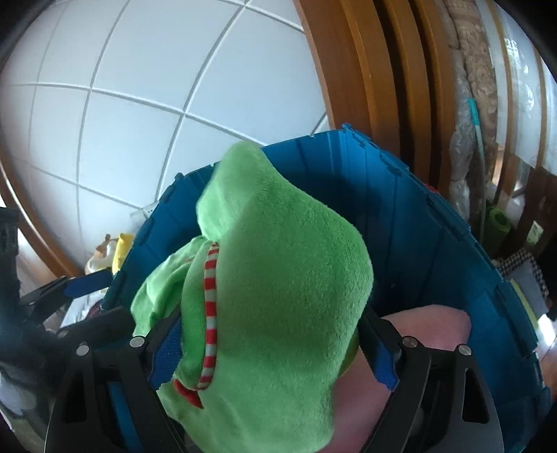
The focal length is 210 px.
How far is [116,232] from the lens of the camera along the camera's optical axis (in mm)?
826

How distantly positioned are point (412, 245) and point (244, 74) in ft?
2.114

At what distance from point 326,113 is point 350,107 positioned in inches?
3.32

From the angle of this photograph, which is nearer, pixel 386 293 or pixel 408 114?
pixel 386 293

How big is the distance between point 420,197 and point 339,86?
463 mm

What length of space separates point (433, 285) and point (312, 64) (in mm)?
681

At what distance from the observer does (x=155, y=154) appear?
64.5 cm

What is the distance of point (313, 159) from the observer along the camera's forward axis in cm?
46.1

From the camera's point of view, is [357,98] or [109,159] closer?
[357,98]

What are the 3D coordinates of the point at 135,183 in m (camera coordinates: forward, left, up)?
(0.701, 0.547, 0.211)

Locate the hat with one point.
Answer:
(279, 296)

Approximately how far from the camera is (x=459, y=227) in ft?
0.479

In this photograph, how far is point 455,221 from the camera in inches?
5.98

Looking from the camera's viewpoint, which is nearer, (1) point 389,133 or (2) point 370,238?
(2) point 370,238

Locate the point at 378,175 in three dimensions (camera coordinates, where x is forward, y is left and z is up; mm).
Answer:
(304, -166, 98)

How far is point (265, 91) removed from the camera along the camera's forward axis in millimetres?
562

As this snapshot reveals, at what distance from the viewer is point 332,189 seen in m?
0.511

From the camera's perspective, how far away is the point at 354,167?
407mm
